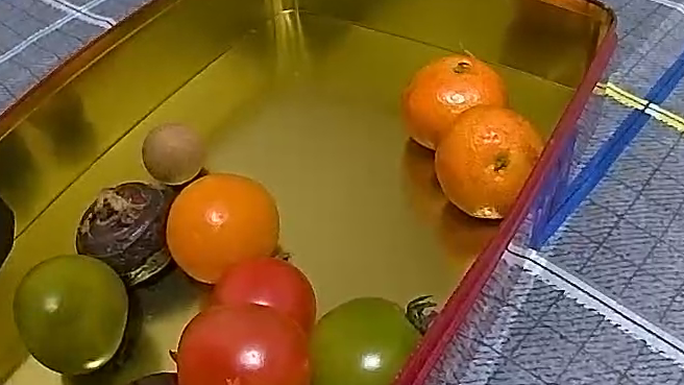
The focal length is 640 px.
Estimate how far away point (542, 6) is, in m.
0.246
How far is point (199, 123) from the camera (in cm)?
26.5
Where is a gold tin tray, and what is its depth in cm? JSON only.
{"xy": [292, 49], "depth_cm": 29.7}
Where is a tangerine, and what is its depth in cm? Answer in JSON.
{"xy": [448, 87], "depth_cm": 22.6}
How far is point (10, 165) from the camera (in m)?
0.209
